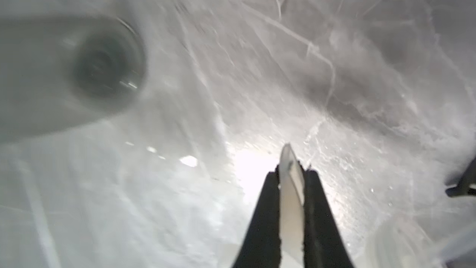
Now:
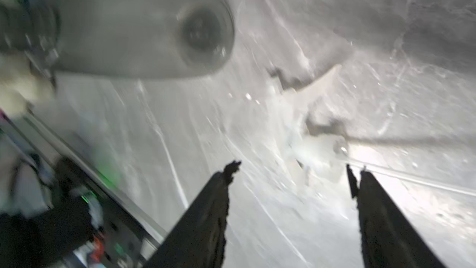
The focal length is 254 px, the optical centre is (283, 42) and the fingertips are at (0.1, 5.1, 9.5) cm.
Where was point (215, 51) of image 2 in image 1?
[117, 93]
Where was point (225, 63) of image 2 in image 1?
[128, 107]
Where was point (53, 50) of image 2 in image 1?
out of view
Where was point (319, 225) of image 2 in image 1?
out of view
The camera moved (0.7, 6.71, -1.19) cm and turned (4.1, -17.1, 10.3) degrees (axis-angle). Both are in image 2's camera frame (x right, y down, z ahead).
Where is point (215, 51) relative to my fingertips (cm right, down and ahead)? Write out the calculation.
Same point in image 1: (117, 93)
Lens distortion: small
With the camera's turn undone = (117, 93) rotated by (-4.1, 17.1, -10.3) degrees = (219, 124)
Parallax in y = 124 - 51 = 73 px
Pixels from centre = 124 - 42 = 82 px
Depth = (focal length * move down - pixels from centre * move ahead) / parallax = (254 * 6.71 - 82 * (-1.19)) / 73 = (1704.34 - (-97.58)) / 73 = 1801.92 / 73 = 24.7 cm
Right of the camera = (x - centre x) * depth / focal length = (215 - 283) * 24.7 / 254 = -6.6 cm
Down from the camera = (y - centre y) * depth / focal length = (51 - 42) * 24.7 / 254 = 0.9 cm
Offset = (right, down, depth) - fingertips = (-6.6, 0.9, 24.7) - (0.1, 5.1, 9.5) = (-6.7, -4.2, 15.2) cm
Is that point where the fingertips would close? no
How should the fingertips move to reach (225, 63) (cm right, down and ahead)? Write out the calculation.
Same point in image 1: (128, 107)
Lens distortion: small
With the camera's turn undone = (128, 107) rotated by (-4.1, 17.1, -10.3) degrees = (229, 136)
Parallax in y = 136 - 63 = 73 px
Pixels from centre = 136 - 42 = 94 px
Depth = (focal length * move down - pixels from centre * move ahead) / parallax = (254 * 6.71 - 94 * (-1.19)) / 73 = (1704.34 - (-111.86)) / 73 = 1816.2 / 73 = 24.9 cm
Right of the camera = (x - centre x) * depth / focal length = (225 - 283) * 24.9 / 254 = -5.7 cm
Down from the camera = (y - centre y) * depth / focal length = (63 - 42) * 24.9 / 254 = 2.1 cm
Offset = (right, down, depth) - fingertips = (-5.7, 2.1, 24.9) - (0.1, 5.1, 9.5) = (-5.8, -3.0, 15.4) cm
Is that point where the fingertips would close? no
